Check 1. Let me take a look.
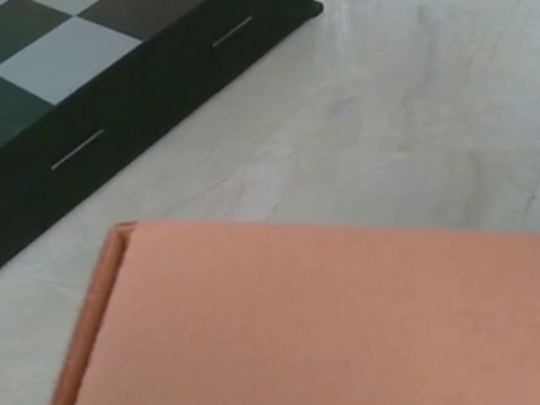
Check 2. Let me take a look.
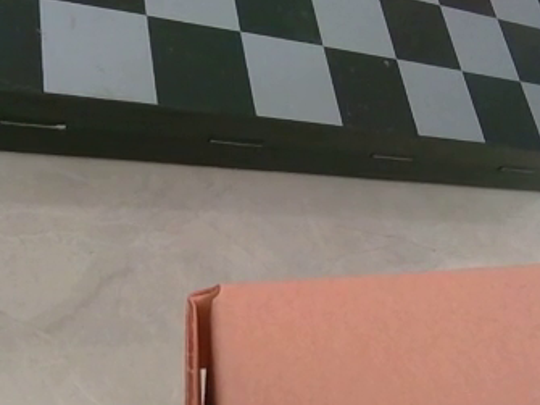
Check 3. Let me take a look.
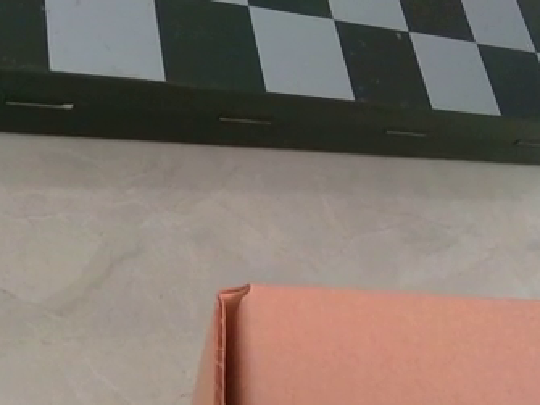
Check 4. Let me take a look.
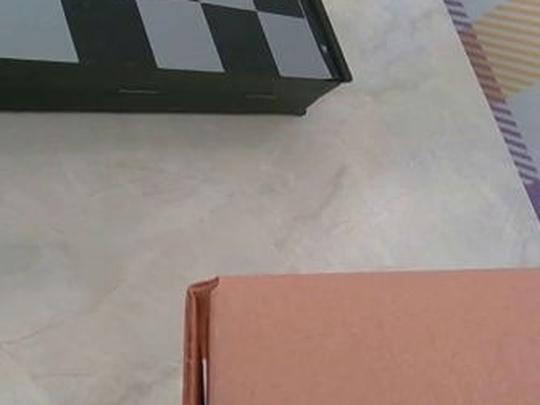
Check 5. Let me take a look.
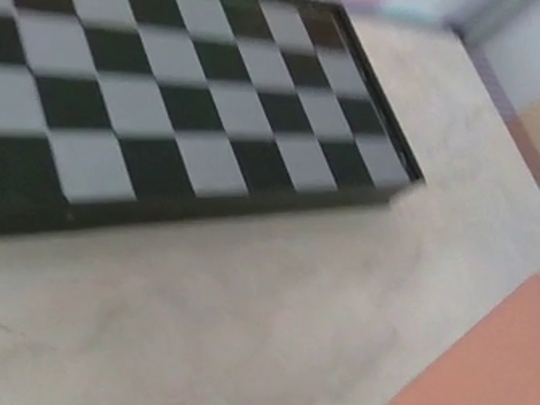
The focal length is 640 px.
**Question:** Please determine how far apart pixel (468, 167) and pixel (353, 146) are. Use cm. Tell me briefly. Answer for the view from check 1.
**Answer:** 3.9 centimeters or so.

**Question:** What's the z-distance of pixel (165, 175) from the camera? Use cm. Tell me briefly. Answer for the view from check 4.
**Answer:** I'd say 31.5 centimeters.

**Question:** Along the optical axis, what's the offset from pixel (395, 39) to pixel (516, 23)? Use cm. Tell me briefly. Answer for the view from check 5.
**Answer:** by 11.6 centimeters

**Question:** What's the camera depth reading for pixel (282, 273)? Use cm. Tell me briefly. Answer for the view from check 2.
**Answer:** That's 26.7 centimeters.

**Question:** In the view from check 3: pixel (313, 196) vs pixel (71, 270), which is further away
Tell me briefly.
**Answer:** pixel (313, 196)

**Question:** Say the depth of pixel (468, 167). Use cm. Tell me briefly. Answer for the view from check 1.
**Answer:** 21.5 centimeters.

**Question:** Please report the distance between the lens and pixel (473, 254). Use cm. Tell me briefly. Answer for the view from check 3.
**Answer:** It's about 31.1 centimeters away.

